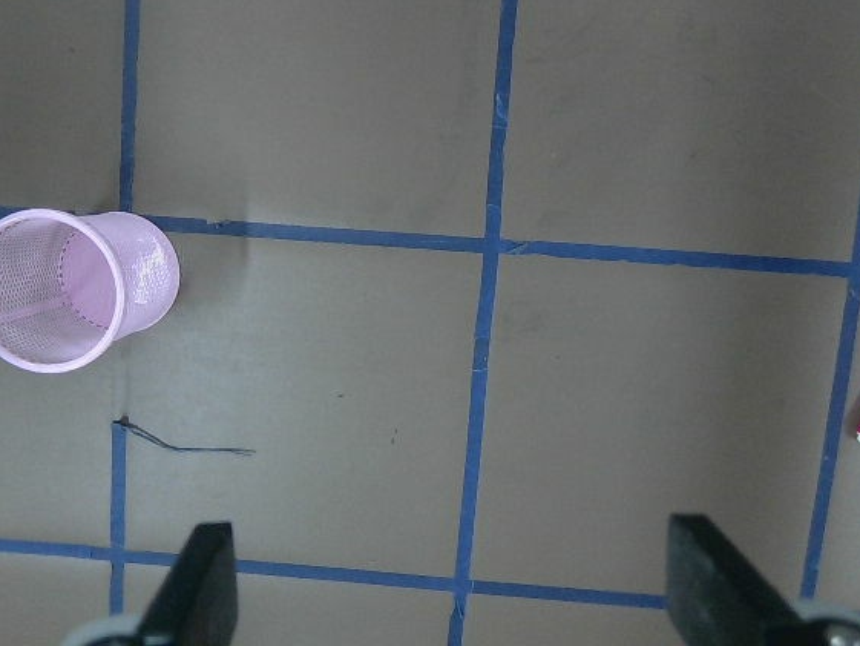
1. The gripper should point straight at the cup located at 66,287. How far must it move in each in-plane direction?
0.237 m to the left and 0.021 m up.
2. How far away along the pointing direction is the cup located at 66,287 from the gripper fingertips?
Approx. 0.329 m.
